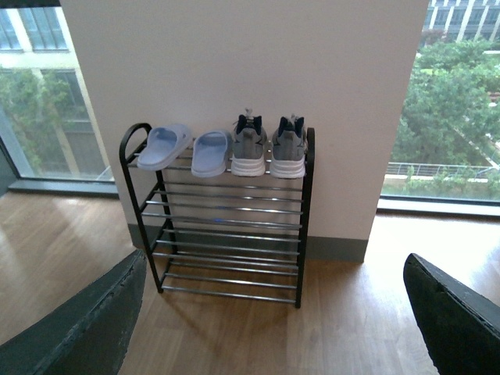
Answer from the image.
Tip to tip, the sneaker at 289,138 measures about thirteen centimetres.
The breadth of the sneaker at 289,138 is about seven centimetres.
